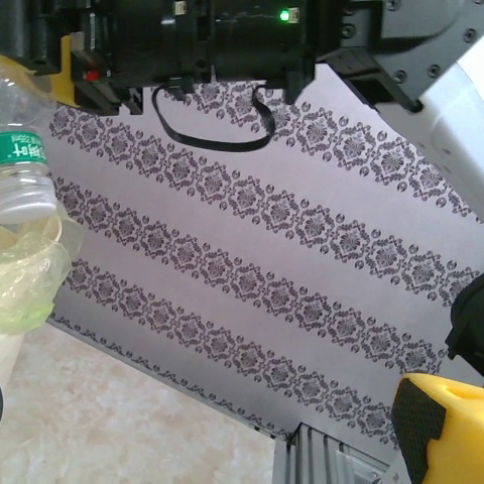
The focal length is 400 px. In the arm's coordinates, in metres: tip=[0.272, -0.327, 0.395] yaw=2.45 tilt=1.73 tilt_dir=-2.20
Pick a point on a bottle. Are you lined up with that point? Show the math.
Bottle: at (1, 115)
Going straight down, the gripper lands: below the picture
Error right in the picture ~ -0.129 m
Error up in the picture ~ 0.158 m
Picture right, in the arm's axes = (cos(yaw), sin(yaw)) = (cos(2.45), sin(2.45)) = (-0.770, 0.638)
Picture up, in the arm's axes = (-sin(yaw), cos(yaw)) = (-0.638, -0.770)
Move = error right * picture right + error up * picture up = -0.129 * (-0.770, 0.638) + 0.158 * (-0.638, -0.770) = (-0.001, -0.204) m
Target = tip + move = (0.272, -0.327) + (-0.001, -0.204) = (0.271, -0.531) m
Distance to move = sqrt((-0.001)**2 + (-0.204)**2) = 0.204 m
Lined up (within 0.02 m)? 0.204 >= 0.02, so no
